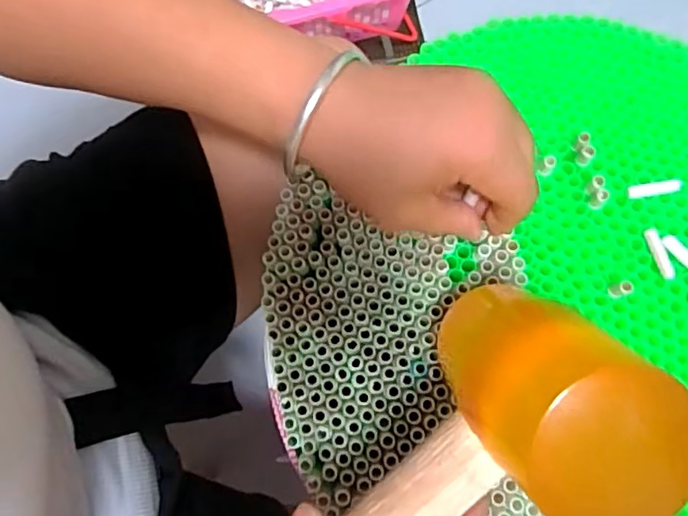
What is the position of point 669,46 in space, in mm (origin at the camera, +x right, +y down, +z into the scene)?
(200, -130, 349)

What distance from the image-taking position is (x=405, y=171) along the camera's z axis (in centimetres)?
24.9

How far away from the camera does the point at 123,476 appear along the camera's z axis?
14.84 inches

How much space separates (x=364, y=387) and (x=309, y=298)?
2.17 inches

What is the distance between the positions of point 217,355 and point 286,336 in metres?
0.56

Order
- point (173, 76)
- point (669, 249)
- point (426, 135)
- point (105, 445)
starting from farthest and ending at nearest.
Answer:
point (105, 445), point (669, 249), point (173, 76), point (426, 135)

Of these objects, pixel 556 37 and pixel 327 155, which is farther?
pixel 556 37

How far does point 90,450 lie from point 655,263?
1.140 ft

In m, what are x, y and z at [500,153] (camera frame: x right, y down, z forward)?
(0.065, -0.044, 0.239)

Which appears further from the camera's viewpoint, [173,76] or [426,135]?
[173,76]

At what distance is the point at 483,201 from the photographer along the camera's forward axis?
300mm

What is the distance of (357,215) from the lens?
32.4cm

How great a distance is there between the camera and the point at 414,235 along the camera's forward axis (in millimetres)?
321

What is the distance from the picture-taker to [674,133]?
0.34m

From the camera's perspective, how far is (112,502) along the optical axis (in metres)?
0.37

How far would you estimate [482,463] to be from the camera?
221mm

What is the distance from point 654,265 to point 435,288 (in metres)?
0.12

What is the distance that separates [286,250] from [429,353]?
94 mm

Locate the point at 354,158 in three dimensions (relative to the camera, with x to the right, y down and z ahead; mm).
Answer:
(5, -44, 253)

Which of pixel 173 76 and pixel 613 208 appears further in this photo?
pixel 613 208

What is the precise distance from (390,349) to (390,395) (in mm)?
23

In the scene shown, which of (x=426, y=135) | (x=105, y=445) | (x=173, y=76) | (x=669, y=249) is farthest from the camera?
(x=105, y=445)

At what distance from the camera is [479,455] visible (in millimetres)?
221
